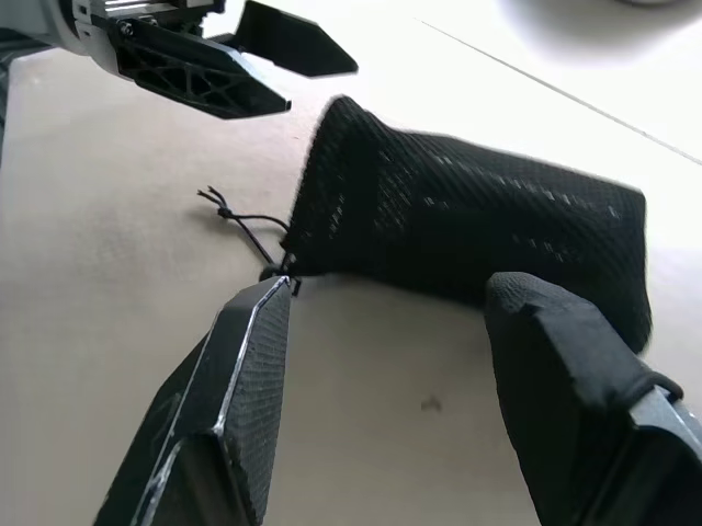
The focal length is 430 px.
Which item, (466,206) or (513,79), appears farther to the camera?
(513,79)

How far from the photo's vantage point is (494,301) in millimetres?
92

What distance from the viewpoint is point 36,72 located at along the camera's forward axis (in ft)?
1.45

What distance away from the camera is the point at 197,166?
0.30m

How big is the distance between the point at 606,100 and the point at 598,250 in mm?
180

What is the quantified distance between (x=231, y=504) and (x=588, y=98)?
33.3 centimetres

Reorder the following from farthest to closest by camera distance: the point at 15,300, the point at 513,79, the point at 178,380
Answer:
the point at 513,79
the point at 15,300
the point at 178,380

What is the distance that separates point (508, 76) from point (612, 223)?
0.20 m

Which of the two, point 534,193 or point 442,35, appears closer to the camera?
point 534,193

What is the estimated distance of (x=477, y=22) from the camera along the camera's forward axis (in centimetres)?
39.1

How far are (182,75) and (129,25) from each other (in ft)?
0.10

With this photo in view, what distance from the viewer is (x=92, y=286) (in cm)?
23.5

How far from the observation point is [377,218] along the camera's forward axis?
0.18 m

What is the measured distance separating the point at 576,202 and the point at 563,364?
135mm

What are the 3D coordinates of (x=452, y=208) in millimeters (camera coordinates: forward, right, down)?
(178, 43, -23)

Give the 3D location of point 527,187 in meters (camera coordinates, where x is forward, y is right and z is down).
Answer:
(0.178, 0.074, -0.032)

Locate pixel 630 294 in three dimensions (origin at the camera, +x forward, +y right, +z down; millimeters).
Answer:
(167, 110, 12)

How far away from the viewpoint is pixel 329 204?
0.19 metres

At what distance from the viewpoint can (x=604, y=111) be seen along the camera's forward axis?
0.934 ft

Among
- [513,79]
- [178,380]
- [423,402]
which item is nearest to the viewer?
[178,380]

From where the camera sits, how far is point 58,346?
210mm

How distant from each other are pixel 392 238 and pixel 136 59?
0.460 feet

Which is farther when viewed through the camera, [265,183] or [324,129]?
[265,183]
